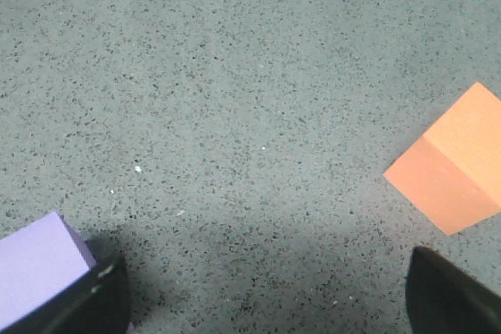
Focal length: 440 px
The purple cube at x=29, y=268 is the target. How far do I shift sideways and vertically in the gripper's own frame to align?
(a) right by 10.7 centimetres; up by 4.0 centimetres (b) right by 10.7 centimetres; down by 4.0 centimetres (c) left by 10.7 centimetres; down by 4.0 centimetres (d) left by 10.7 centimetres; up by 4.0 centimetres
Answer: c
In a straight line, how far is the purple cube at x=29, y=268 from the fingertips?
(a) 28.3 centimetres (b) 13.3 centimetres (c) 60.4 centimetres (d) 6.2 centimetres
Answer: b
